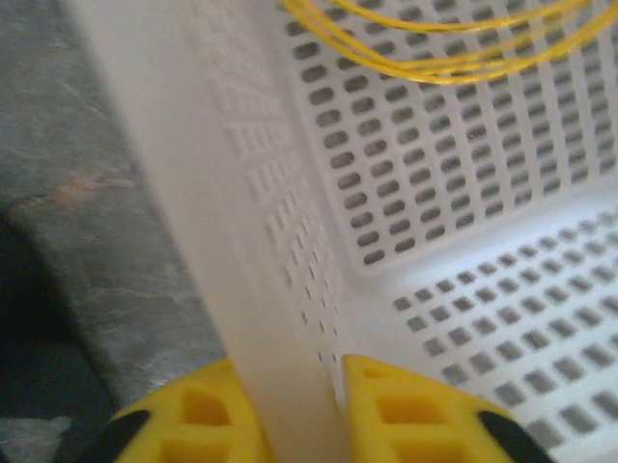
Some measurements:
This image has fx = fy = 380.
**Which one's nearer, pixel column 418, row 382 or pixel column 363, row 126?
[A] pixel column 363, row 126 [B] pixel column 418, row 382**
[B]

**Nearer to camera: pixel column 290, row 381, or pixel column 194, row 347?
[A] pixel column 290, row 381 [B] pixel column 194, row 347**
[A]

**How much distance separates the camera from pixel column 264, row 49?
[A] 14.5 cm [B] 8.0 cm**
[A]

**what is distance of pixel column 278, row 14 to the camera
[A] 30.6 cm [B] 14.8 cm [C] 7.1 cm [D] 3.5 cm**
[B]

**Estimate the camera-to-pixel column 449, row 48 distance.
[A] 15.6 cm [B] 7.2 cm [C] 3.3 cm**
[A]

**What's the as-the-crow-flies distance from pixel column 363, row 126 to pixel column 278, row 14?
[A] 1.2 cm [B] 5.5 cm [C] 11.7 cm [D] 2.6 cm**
[B]

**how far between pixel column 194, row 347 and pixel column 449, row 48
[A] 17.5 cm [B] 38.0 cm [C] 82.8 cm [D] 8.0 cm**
[A]

